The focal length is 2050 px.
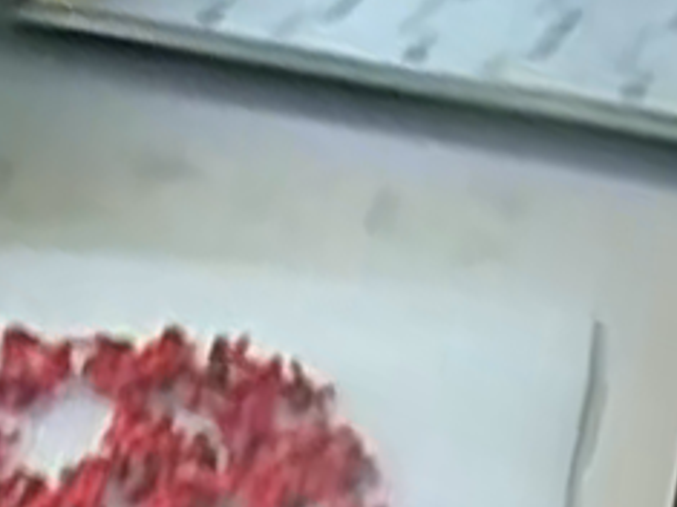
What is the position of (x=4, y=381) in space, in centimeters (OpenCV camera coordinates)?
(-9.1, 3.5, 58.3)

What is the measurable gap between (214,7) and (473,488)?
1.112 ft

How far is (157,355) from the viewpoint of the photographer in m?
0.587

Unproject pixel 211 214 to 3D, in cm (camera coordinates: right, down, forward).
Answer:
(-3.9, -1.2, 65.3)

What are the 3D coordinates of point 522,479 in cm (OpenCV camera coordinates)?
(4.9, 6.0, 54.8)

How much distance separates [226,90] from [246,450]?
0.703 ft

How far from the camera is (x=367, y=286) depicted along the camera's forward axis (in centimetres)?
62.7

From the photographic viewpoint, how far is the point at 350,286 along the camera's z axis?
625 mm

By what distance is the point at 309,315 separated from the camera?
607mm

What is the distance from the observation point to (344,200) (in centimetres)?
65.9

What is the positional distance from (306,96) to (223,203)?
0.083 metres

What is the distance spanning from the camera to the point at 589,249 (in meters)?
0.648

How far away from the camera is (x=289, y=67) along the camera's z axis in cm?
74.0

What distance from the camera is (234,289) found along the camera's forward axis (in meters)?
0.621

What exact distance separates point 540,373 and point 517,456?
0.151 ft

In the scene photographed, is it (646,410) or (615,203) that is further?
(615,203)

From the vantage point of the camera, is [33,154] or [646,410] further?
[33,154]

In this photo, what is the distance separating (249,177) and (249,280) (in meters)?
0.058

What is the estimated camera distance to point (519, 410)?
1.889ft

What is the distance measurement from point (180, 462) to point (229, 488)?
1.6 cm
